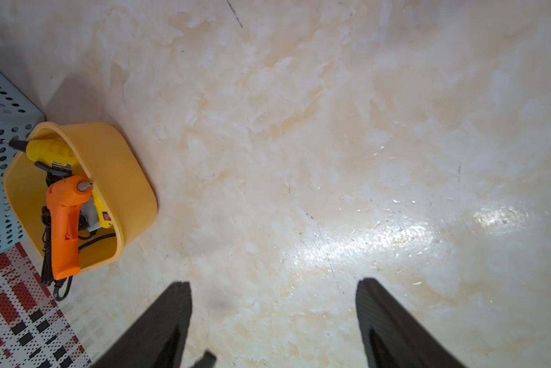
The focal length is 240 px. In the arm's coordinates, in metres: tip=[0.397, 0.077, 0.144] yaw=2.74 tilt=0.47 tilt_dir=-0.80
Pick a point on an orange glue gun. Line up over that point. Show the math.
Orange glue gun: pixel (70, 193)
Going straight down, the gripper lands at: (336, 181)
Offset right in the image ≈ -0.281 m
Offset up in the image ≈ -0.035 m
Image right, in the arm's axes = (cos(yaw), sin(yaw)) = (cos(2.74), sin(2.74)) = (-0.920, 0.391)
Image up, in the arm's axes = (-sin(yaw), cos(yaw)) = (-0.391, -0.920)
Move = offset right · image right + offset up · image up = -0.281 · (-0.920, 0.391) + (-0.035) · (-0.391, -0.920) = (0.272, -0.078) m
Goal = tip + move = (0.397, 0.077) + (0.272, -0.078) = (0.669, -0.001) m
Distance to move = √(0.272² + (-0.078)²) = 0.283 m
Lined up before moving (within 0.02 m)? 0.283 ≥ 0.02, so no
